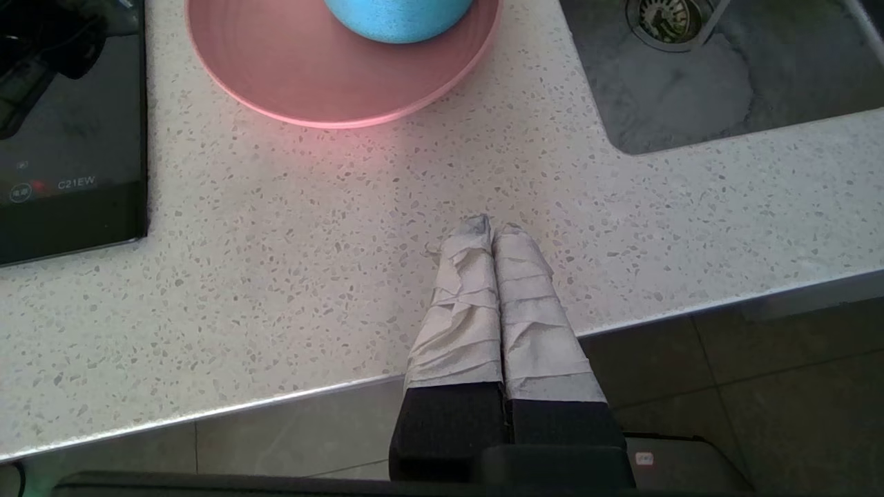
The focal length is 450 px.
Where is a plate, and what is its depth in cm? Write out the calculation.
Pixel: (311, 75)
Opposite edges: (203, 64), (476, 64)
Size in the image = 476 - 203 = 273 px
Physical size: about 16.6 cm
Depth = focal length * physical size / size in the image = 450 * 16.6 / 273 = 27.4 cm
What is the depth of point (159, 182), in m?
0.29
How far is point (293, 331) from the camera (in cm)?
26.0
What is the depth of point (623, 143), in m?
0.29
